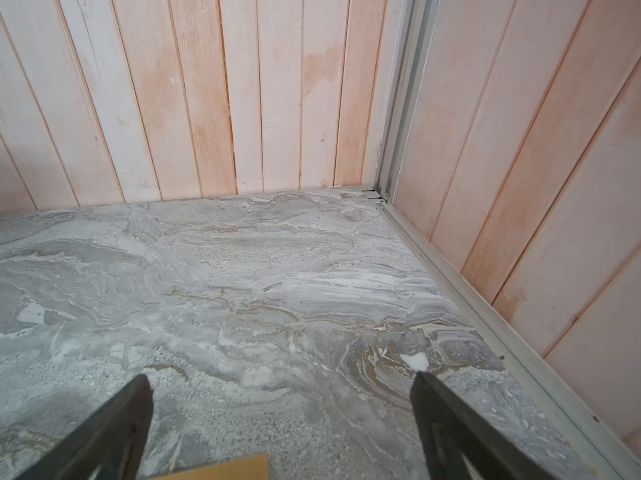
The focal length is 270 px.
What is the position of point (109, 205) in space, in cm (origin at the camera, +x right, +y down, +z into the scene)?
(-35.2, -5.5, 40.6)

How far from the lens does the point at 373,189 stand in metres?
0.547

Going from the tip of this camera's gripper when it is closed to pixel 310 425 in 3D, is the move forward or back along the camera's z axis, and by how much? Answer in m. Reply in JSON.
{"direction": "forward", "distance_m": 0.095}

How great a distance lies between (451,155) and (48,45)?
59.2 cm

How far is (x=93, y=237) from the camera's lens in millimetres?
337

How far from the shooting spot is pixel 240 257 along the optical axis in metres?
0.327

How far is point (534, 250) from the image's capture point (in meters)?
0.312

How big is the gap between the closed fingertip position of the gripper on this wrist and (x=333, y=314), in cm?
17.8

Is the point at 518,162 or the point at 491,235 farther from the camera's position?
the point at 491,235

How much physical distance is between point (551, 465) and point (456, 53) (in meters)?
0.417

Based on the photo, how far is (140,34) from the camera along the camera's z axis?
0.351m

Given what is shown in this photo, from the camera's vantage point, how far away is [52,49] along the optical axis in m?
0.333

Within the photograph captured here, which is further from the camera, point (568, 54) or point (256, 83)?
point (256, 83)

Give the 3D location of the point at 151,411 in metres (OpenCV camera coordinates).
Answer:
(-0.061, 0.057, 0.089)

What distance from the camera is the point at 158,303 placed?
0.850 feet

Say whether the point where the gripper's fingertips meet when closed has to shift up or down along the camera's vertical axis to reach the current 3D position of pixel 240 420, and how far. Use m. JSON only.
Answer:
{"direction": "down", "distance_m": 0.070}

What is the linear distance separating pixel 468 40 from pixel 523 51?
84mm

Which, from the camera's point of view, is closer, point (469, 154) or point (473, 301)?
point (473, 301)

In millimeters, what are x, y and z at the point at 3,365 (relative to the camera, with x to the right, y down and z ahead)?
(-266, 99, 192)

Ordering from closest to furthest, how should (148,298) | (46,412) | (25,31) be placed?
(46,412)
(148,298)
(25,31)

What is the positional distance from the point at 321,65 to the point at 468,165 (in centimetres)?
25.8

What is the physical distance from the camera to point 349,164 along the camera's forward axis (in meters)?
0.513

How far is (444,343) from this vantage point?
10.14 inches

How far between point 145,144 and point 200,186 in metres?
0.109

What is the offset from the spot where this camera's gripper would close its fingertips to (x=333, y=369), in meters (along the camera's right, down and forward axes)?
(0.021, 0.049, 0.130)

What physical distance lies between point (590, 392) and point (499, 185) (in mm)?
199

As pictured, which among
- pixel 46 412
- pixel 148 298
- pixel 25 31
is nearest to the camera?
pixel 46 412
